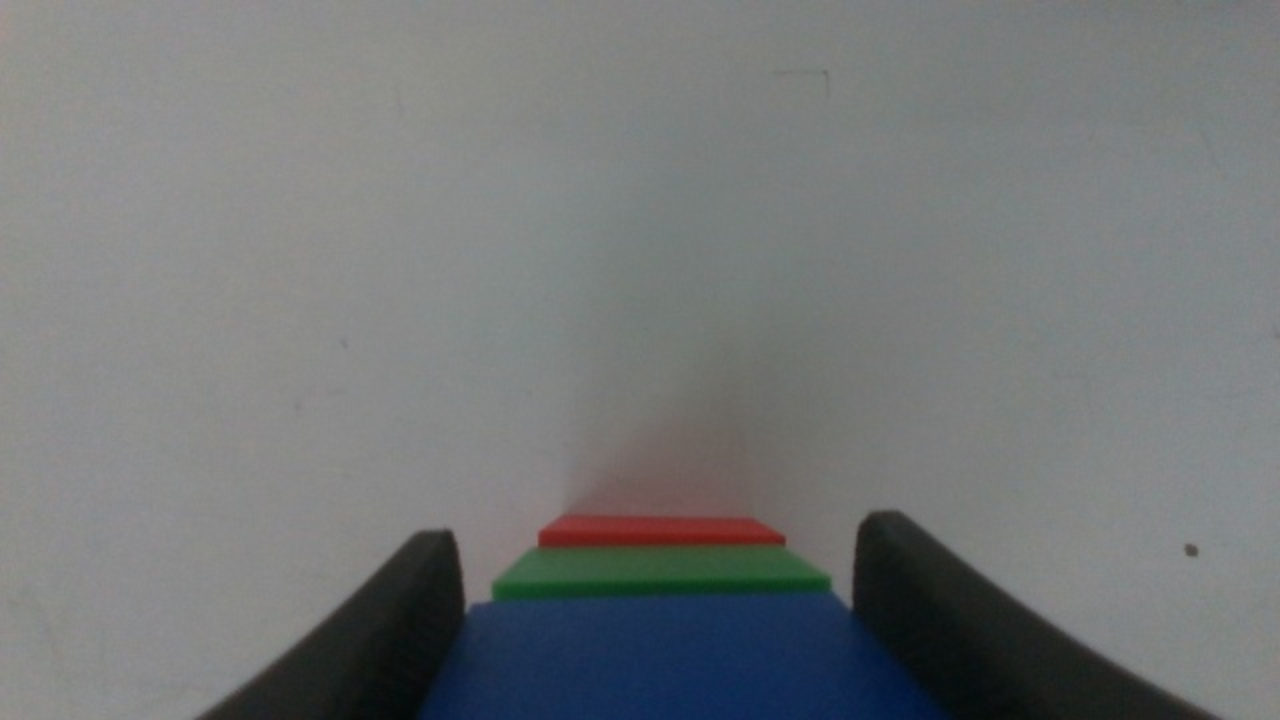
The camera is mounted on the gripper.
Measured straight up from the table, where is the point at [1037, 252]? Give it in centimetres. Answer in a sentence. The point at [1037, 252] is 0.0 cm above the table.
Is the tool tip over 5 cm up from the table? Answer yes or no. yes
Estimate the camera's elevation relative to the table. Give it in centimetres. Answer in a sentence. The lens's height over the table is 23.5 cm.
